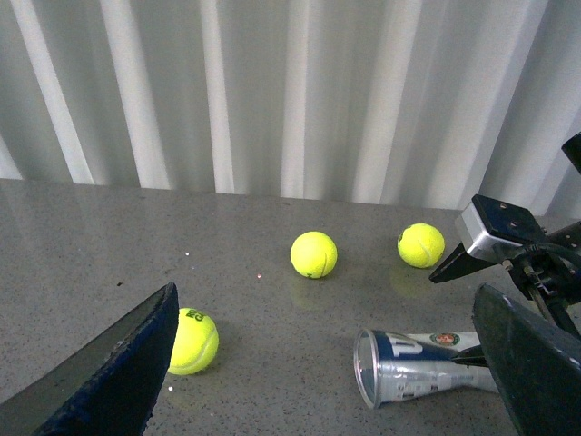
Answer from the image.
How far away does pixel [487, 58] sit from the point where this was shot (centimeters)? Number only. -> 58.7
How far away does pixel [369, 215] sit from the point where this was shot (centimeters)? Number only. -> 70.6
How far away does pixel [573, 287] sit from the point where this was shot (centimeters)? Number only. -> 26.1
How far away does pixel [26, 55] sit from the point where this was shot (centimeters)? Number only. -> 62.4
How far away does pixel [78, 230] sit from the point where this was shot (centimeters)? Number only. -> 61.4
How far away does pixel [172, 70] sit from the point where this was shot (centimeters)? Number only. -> 64.5
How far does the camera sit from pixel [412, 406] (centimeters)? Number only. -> 36.9
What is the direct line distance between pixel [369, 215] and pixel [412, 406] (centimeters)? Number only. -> 39.4
